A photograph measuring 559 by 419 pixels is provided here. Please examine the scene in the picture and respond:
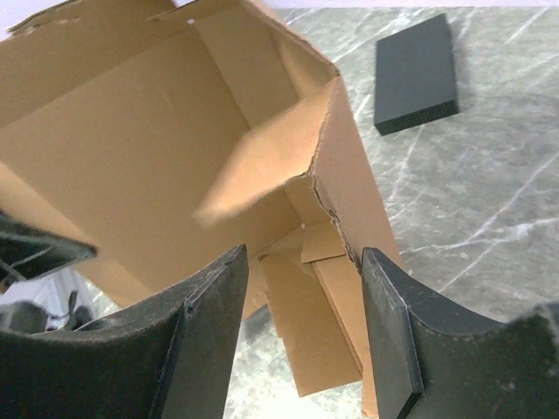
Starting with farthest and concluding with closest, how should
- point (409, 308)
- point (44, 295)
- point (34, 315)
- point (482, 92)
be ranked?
point (44, 295), point (34, 315), point (482, 92), point (409, 308)

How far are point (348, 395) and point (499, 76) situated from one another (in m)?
0.385

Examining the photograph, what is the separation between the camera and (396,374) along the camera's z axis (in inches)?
3.16

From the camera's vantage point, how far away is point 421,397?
0.064 meters

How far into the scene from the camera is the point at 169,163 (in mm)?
349

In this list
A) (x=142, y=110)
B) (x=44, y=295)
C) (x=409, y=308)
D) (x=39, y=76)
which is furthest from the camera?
(x=44, y=295)

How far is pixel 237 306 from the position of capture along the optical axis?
12.8 cm

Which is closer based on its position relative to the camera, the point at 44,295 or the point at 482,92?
the point at 482,92

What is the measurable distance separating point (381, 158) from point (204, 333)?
0.407 metres

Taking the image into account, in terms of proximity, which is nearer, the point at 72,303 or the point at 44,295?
the point at 72,303

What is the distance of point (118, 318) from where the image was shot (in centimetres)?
8.2

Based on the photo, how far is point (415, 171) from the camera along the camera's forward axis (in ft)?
1.384

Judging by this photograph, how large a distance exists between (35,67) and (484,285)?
0.389 m

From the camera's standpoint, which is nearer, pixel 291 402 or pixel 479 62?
pixel 291 402

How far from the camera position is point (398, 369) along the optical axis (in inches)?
3.04

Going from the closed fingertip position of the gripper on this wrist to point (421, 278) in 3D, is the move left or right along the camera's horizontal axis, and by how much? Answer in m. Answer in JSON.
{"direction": "right", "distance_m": 0.130}

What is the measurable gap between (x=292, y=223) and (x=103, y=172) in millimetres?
212

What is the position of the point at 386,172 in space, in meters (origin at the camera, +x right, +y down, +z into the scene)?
(0.130, -0.045, 0.446)

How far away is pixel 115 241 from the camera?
368 millimetres

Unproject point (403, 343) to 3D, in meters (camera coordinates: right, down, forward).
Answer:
(0.025, 0.027, 0.073)

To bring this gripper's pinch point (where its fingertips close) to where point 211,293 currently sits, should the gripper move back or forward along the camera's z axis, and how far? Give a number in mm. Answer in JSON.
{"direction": "back", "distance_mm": 49}

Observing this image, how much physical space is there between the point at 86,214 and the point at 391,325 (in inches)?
12.72

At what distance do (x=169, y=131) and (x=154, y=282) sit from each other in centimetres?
16.2

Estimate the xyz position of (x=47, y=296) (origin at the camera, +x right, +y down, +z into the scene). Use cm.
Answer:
(-46.6, 17.6, 81.6)

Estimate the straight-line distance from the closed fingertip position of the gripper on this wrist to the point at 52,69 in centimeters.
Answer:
24.1

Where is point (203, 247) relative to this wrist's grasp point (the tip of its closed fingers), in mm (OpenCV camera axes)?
(-88, 22, 260)

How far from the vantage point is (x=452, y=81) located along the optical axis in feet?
1.370
